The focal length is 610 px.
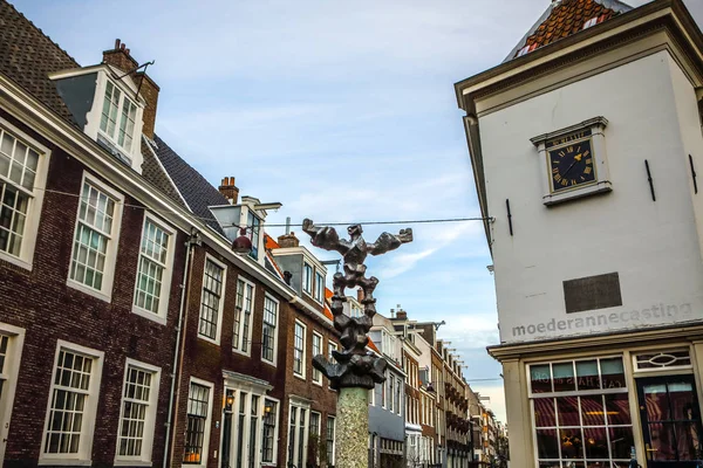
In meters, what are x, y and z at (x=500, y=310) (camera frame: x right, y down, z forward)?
(2.97, 1.53, 12.15)

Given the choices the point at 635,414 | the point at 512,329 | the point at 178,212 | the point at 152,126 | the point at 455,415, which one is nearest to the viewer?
the point at 635,414

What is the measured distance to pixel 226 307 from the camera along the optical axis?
58.2 feet

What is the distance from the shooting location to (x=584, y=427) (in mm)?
10617

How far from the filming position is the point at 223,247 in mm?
17453

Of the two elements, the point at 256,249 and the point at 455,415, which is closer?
the point at 256,249

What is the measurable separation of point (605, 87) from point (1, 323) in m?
11.8

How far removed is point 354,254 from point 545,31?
8.67 meters

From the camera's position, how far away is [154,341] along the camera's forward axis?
14.3m

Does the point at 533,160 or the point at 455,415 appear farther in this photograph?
the point at 455,415

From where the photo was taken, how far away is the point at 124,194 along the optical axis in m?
13.6

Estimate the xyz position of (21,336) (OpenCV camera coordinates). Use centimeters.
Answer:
(-565, 176, 1045)

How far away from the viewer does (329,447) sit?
24.7 metres

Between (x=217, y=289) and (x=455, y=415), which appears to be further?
(x=455, y=415)

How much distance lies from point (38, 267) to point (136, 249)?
119 inches

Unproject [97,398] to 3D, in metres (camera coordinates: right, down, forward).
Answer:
(-5.05, 3.28, 12.15)

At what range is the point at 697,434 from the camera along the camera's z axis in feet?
31.1

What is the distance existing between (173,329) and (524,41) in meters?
10.8

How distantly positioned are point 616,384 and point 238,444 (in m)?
11.5

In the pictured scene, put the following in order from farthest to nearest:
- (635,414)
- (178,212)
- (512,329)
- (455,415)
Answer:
(455,415)
(178,212)
(512,329)
(635,414)

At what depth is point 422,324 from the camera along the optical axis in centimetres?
5731

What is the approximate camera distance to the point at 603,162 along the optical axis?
38.0ft

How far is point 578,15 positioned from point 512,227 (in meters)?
4.98
